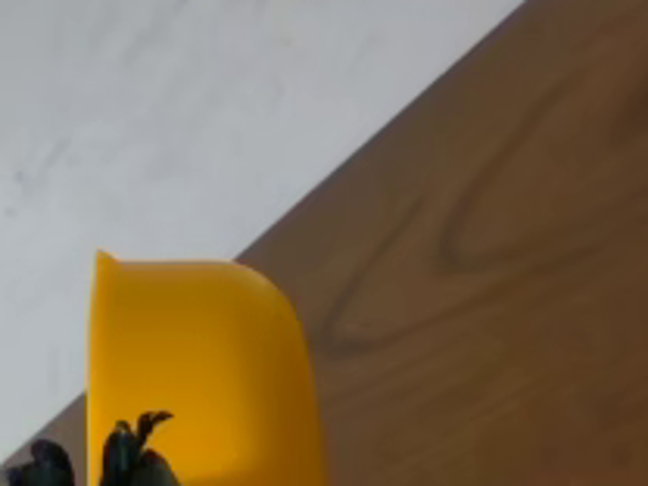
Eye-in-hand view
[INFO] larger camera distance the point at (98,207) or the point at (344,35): the point at (98,207)
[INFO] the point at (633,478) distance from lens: 14.8 in
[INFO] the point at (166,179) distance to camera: 23.7 in
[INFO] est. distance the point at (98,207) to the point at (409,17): 8.7 in
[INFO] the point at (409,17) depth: 20.6 in
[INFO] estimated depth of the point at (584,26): 19.0 in
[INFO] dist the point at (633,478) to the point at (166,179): 12.5 in
